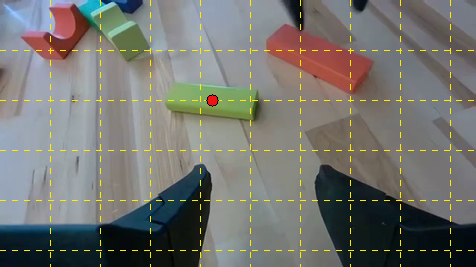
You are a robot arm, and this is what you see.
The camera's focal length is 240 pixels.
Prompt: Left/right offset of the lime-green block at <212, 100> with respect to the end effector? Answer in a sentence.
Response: The left/right displacement of the lime-green block at <212, 100> relative to the tool tip is 3.3 cm to the left.

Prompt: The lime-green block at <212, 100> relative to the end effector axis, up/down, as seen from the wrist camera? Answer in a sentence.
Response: Measured in the wrist cam image, the lime-green block at <212, 100>'s vertical distance from the end effector's aim line is 1.6 cm up.

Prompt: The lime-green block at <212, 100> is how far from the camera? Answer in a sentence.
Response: The lime-green block at <212, 100> lies at roughly 19.5 cm from the camera.

